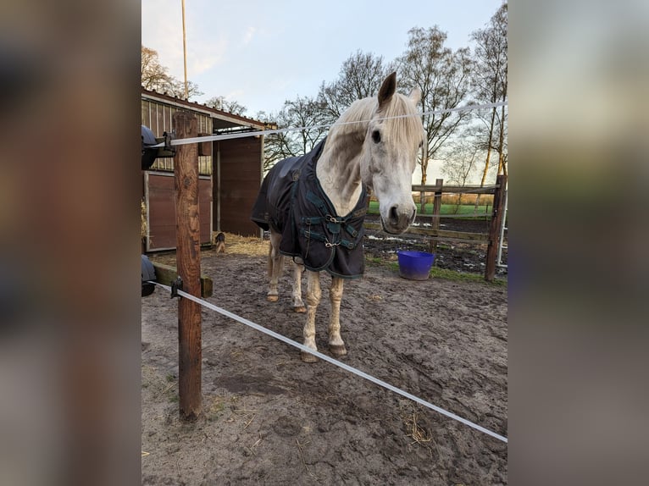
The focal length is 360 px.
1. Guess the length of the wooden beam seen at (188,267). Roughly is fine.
It comes to about 5 ft.
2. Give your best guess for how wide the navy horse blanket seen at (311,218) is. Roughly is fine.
Approximately 3 ft.
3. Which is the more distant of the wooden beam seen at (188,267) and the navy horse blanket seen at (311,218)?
The navy horse blanket, I'd say.
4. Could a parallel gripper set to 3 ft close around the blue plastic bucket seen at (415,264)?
Yes.
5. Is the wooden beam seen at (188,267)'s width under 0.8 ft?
Yes.
